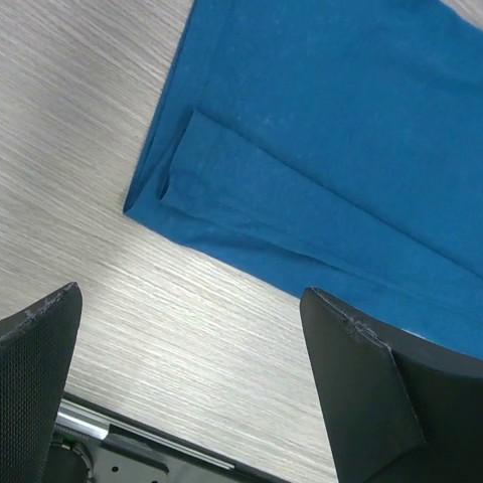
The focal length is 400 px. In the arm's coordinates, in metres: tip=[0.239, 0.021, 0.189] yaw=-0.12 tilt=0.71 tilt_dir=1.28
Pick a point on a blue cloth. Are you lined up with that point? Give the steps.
Blue cloth: at (335, 146)
Where the gripper would land if lowered vertically: (164, 229)
Gap right in the picture ≈ 0.143 m
Gap up in the picture ≈ 0.067 m
Picture right, in the arm's axes = (cos(yaw), sin(yaw)) = (cos(-0.12), sin(-0.12)) = (0.993, -0.120)
Picture up, in the arm's axes = (-sin(yaw), cos(yaw)) = (0.120, 0.993)
Move = gap right × picture right + gap up × picture up = 0.143 × (0.993, -0.120) + 0.067 × (0.120, 0.993) = (0.150, 0.049) m
Target = tip + move = (0.239, 0.021) + (0.150, 0.049) = (0.389, 0.070) m
Length of the move = √(0.150² + 0.049²) = 0.158 m
Lined up (within 0.02 m)? 0.158 ≥ 0.02, so no
